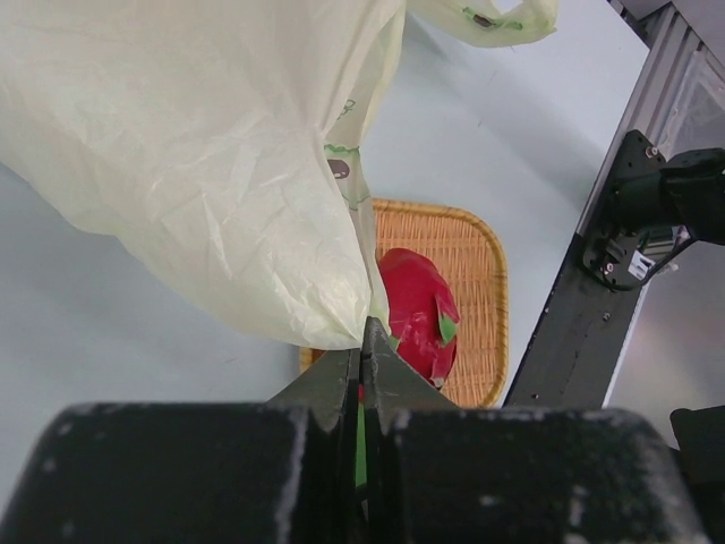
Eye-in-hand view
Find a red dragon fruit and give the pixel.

x=414, y=308

